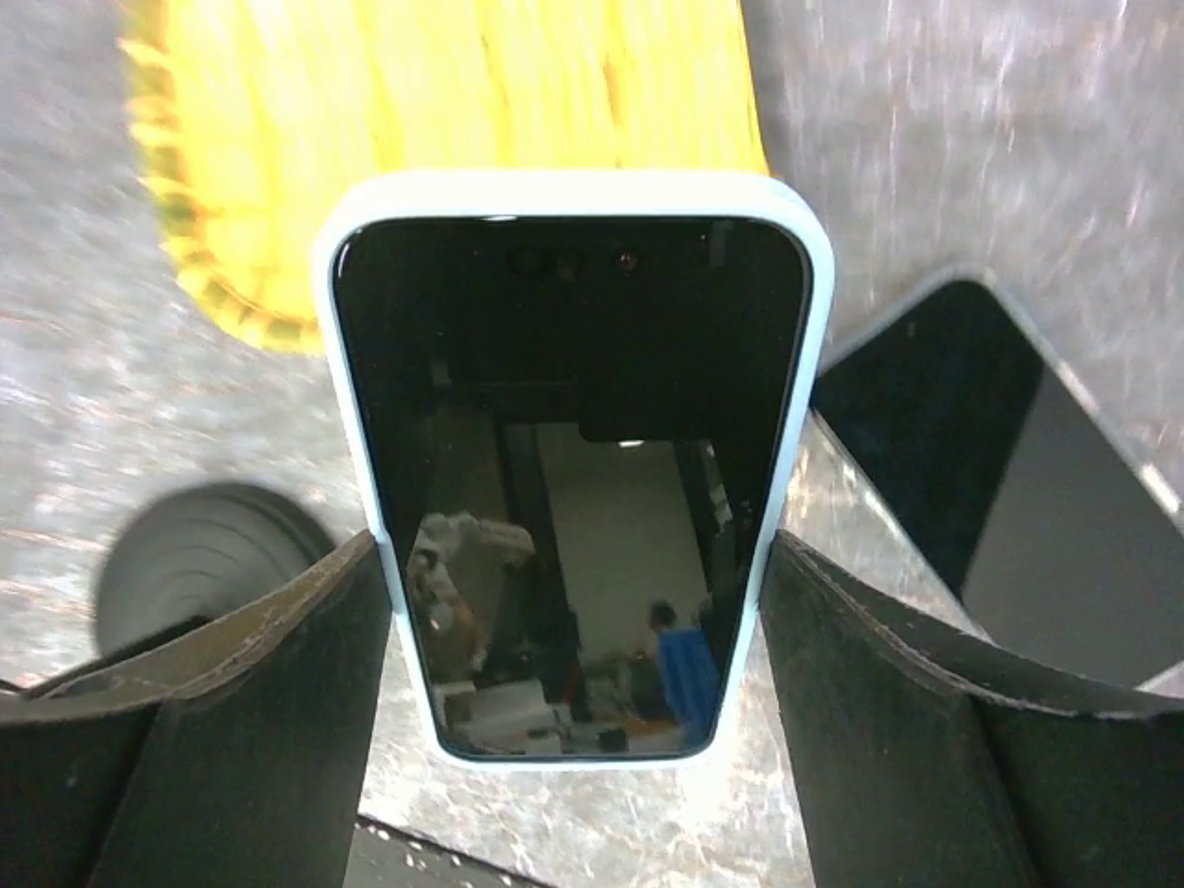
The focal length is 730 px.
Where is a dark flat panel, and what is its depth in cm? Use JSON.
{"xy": [999, 480], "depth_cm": 23.6}
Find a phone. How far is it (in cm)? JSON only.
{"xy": [574, 407], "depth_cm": 11.7}
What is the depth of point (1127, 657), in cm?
23.4
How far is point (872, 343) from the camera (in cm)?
24.0
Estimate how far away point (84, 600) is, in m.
0.31
